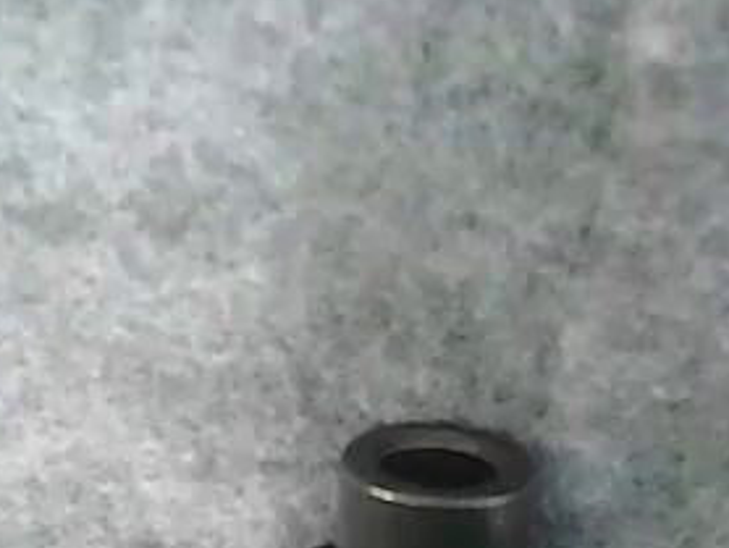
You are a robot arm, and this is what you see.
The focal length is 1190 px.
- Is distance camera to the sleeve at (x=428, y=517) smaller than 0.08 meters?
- No.
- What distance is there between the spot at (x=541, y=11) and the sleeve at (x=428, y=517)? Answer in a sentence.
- The vector from the spot at (x=541, y=11) to the sleeve at (x=428, y=517) has a length of 0.045 meters.
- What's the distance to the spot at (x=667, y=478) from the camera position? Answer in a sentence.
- From the viewpoint of this photo, the spot at (x=667, y=478) is 0.114 meters away.
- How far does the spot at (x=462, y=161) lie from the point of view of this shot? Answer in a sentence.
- Judging by eye, the spot at (x=462, y=161) is 0.109 meters from the camera.
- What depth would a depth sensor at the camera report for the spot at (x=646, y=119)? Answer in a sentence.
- The spot at (x=646, y=119) has a depth from the camera of 0.105 meters.
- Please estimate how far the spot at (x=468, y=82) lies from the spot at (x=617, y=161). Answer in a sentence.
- The spot at (x=617, y=161) lies at a distance from the spot at (x=468, y=82) of about 0.015 meters.
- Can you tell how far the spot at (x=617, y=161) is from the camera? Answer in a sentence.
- Judging by eye, the spot at (x=617, y=161) is 0.106 meters from the camera.
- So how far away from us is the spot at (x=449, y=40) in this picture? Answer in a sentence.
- In camera coordinates, the spot at (x=449, y=40) has a depth of 0.106 meters.
